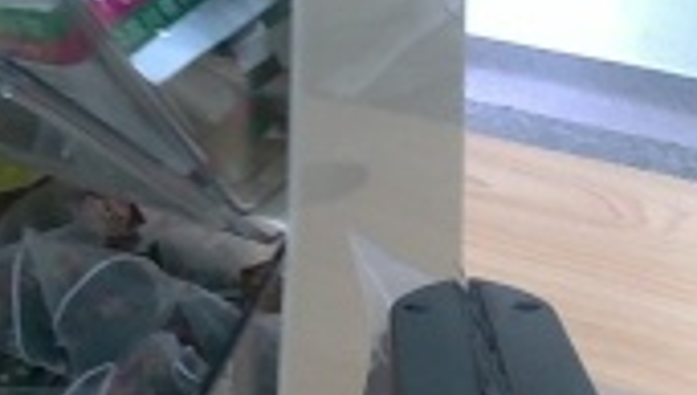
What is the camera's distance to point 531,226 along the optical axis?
1.389 feet

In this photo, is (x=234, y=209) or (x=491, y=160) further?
(x=491, y=160)

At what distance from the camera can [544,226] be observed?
0.423 metres

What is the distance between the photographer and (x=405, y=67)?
241mm

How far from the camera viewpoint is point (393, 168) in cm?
24.7

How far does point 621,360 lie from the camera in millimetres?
340

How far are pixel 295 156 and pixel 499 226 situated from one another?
238mm

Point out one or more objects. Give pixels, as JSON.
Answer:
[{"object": "clear pyramid tea bag", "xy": [368, 291]}]

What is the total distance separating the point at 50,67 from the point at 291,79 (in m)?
0.049

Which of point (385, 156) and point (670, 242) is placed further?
point (670, 242)

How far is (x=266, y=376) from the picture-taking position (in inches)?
9.15

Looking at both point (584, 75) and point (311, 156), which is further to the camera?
point (584, 75)

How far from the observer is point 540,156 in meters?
0.476

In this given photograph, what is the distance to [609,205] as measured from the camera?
0.431m

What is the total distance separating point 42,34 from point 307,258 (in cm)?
7.9

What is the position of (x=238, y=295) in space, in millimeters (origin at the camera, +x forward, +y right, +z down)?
(275, -34, 31)

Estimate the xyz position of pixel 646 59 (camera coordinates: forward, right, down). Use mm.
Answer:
(1767, 590, -271)

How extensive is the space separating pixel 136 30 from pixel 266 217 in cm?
5.3
